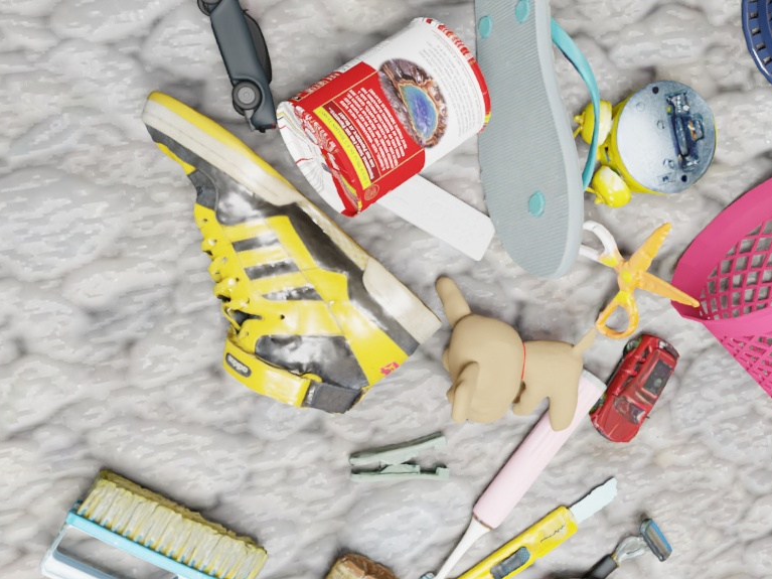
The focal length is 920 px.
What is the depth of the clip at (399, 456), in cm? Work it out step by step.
Opposite edges: (350, 476), (446, 465)
Real size across the line of sight: about 7.3 cm
Size in the image = sqrt((446 - 350)^2 + (476 - 465)^2) = 97 px
Distance = focal length * real size / size in the image = 920 * 7.3 / 97 = 69.2 cm
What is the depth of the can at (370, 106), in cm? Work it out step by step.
Opposite edges: (300, 170), (472, 54)
Real size across the line of sight: about 14.0 cm
Size in the image = sqrt((472 - 300)^2 + (170 - 54)^2) = 207 px
Distance = focal length * real size / size in the image = 920 * 14.0 / 207 = 62.2 cm
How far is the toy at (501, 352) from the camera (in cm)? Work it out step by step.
Opposite edges: (445, 347), (590, 346)
Real size across the line of sight: about 10.6 cm
Size in the image = sqrt((590 - 445)^2 + (347 - 346)^2) = 145 px
Distance = focal length * real size / size in the image = 920 * 10.6 / 145 = 67.3 cm
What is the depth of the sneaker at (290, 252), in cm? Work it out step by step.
Opposite edges: (142, 110), (414, 352)
Real size across the line of sight: about 24.4 cm
Size in the image = sqrt((414 - 142)^2 + (352 - 110)^2) = 364 px
Distance = focal length * real size / size in the image = 920 * 24.4 / 364 = 61.7 cm
